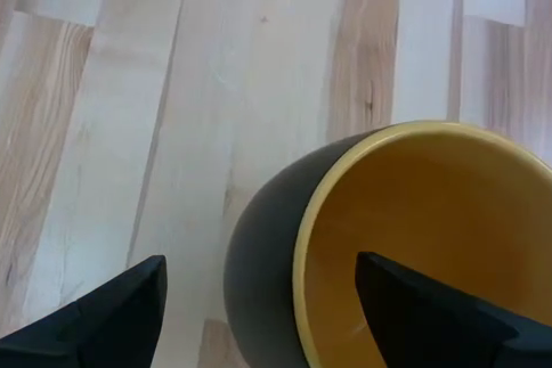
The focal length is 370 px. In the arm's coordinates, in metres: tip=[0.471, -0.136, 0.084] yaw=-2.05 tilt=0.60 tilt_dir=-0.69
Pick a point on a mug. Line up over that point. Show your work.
Mug: at (425, 194)
Spot straight below the gripper: (260, 269)
Offset right in the picture ≈ 0.061 m
Offset up in the picture ≈ 0.026 m
Picture right, in the arm's axes = (cos(yaw), sin(yaw)) = (cos(-2.05), sin(-2.05)) = (-0.461, -0.887)
Picture up, in the arm's axes = (-sin(yaw), cos(yaw)) = (0.887, -0.461)
Move = offset right * picture right + offset up * picture up = 0.061 * (-0.461, -0.887) + 0.026 * (0.887, -0.461) = (-0.005, -0.066) m
New position = tip + move = (0.471, -0.136) + (-0.005, -0.066) = (0.466, -0.202) m
Length of the move = sqrt((-0.005)^2 + (-0.066)^2) = 0.066 m
Already lined up (within 0.02 m)? 0.066 >= 0.02, so no
